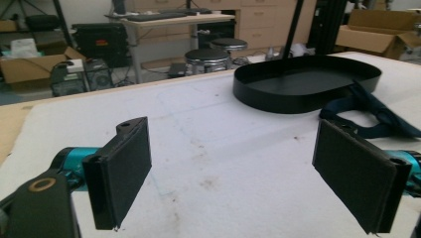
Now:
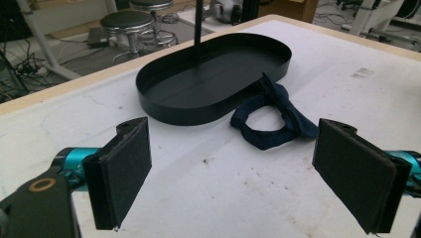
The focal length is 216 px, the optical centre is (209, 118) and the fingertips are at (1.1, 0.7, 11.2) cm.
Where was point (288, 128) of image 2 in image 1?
[385, 122]
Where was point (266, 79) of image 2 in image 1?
[357, 86]
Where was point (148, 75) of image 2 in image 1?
[243, 74]
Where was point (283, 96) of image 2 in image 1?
[376, 100]
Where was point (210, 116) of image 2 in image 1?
[297, 109]
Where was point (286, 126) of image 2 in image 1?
[382, 120]
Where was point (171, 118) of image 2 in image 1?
[262, 104]
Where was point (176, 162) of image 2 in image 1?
[269, 134]
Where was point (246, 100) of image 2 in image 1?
[335, 100]
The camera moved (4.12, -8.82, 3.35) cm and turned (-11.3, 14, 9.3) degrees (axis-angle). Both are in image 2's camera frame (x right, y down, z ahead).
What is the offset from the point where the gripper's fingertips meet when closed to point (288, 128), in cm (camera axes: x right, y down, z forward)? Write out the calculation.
In image 1: (385, 122)
Lens distortion: small
Without the rotation = (385, 122) rotated by (11.3, -14, -9.3) degrees = (309, 60)
Shift in y = 60 - 128 = -68 px
Pixels from centre = 60 - 118 = -58 px
Depth = (focal length * move down - pixels from centre * move ahead) / shift = (216 * (-8.82) - (-58) * 3.35) / (-68) = (-1905.12 - (-194.3)) / (-68) = -1710.82 / (-68) = 25.2 cm
Right of the camera = (x - centre x) * depth / focal length = (288 - 209) * 25.2 / 216 = 9.2 cm
Down from the camera = (y - centre y) * depth / focal length = (128 - 118) * 25.2 / 216 = 1.2 cm
From the fingertips = (right, down, depth) - fingertips = (9.2, 1.2, 25.2) - (1.1, 0.7, 11.2) = (8.1, 0.5, 14.0) cm
Would the fingertips close on that exact spot? no
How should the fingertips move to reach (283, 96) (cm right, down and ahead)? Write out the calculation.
In image 1: (376, 100)
Lens distortion: small
Without the rotation = (376, 100) rotated by (11.3, -14, -9.3) degrees = (302, 41)
Shift in y = 41 - 96 = -55 px
Pixels from centre = 41 - 118 = -77 px
Depth = (focal length * move down - pixels from centre * move ahead) / shift = (216 * (-8.82) - (-77) * 3.35) / (-55) = (-1905.12 - (-257.95)) / (-55) = -1647.17 / (-55) = 29.9 cm
Right of the camera = (x - centre x) * depth / focal length = (283 - 209) * 29.9 / 216 = 10.2 cm
Down from the camera = (y - centre y) * depth / focal length = (96 - 118) * 29.9 / 216 = -3.0 cm
From the fingertips = (right, down, depth) - fingertips = (10.2, -3.0, 29.9) - (1.1, 0.7, 11.2) = (9.1, -3.7, 18.7) cm
Would the fingertips close on that exact spot? no
